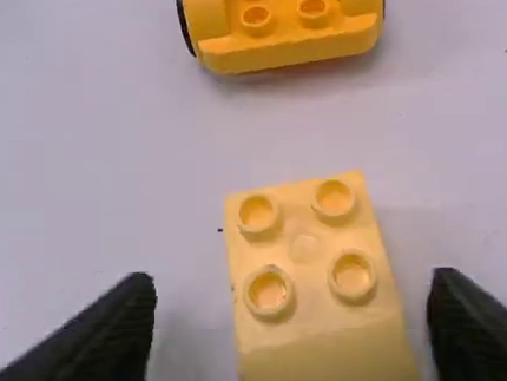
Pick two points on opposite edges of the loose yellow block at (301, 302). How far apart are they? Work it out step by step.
Real span ~ 3.2 cm
Endpoints: (234, 315), (396, 285)
Apparent span = sqrt((396 - 234)**2 + (315 - 285)**2) = 165 px
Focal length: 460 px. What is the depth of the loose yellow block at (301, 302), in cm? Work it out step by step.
Distance from the camera = focal length * real span / apparent span = 460 * 3.2 / 165 = 8.9 cm
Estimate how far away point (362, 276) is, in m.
0.090
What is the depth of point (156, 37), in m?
0.164
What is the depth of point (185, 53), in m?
0.157
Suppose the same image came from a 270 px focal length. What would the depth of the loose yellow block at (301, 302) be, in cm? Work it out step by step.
Distance from the camera = focal length * real span / apparent span = 270 * 3.2 / 165 = 5.2 cm
